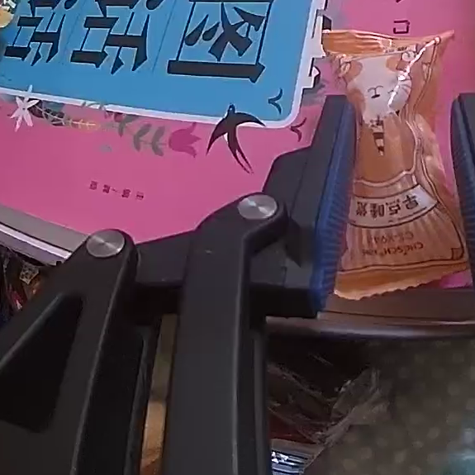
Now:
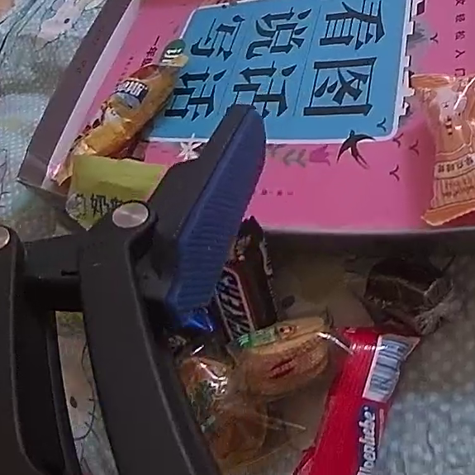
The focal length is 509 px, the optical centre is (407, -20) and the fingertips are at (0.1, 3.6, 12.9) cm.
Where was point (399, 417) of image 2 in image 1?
out of view
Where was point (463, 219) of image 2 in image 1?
[393, 295]
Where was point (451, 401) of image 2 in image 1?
out of view
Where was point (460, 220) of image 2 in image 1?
[389, 297]
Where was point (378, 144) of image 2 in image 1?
[268, 132]
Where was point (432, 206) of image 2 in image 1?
[344, 267]
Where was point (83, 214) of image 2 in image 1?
out of view
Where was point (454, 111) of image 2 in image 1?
[389, 108]
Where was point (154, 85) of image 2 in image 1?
out of view
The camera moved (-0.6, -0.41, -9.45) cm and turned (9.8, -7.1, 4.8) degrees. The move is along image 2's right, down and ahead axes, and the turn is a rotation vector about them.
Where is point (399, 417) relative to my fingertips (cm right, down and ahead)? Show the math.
Match in image 1: out of view, so can't triangulate
Depth by eye: about 14.2 cm
Right of the camera: about -0.3 cm
Down from the camera: about 16.9 cm
From the fingertips = (right, down, depth) - fingertips = (-0.3, 16.9, 14.2) - (0.1, 3.6, 12.9) = (-0.4, 13.3, 1.3) cm
Is that point where the fingertips would close? no
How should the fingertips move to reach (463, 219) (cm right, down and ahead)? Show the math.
Match in image 1: (393, 295)
Lens distortion: noticeable, but triangulation still works here
Without the rotation = (393, 295) rotated by (-9.8, 7.1, -4.8) degrees = (493, 432)
Parallax in y = 432 - 219 = 213 px
Pixels from centre = 432 - (-20) = 452 px
Depth = (focal length * move down - pixels from centre * move ahead) / parallax = (509 * (-0.41) - 452 * (-9.45)) / 213 = (-208.69 - (-4271.4)) / 213 = 4062.71 / 213 = 19.1 cm
Right of the camera: about 2.3 cm
Down from the camera: about 9.8 cm
From the fingertips = (right, down, depth) - fingertips = (2.3, 9.8, 19.1) - (0.1, 3.6, 12.9) = (2.2, 6.2, 6.2) cm
Is that point where the fingertips would close? no
